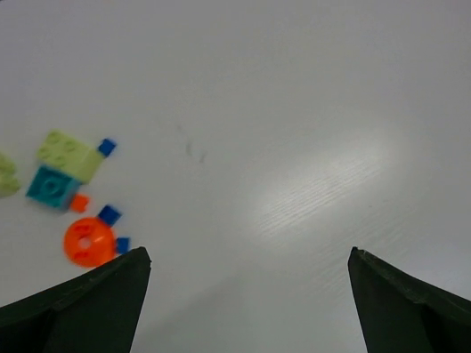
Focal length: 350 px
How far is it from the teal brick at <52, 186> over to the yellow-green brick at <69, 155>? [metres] about 0.032 metres
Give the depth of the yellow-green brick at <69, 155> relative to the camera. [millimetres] about 315 millimetres
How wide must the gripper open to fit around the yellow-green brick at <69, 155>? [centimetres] about 3.2 centimetres
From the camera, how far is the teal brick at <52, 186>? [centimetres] about 31.2 centimetres
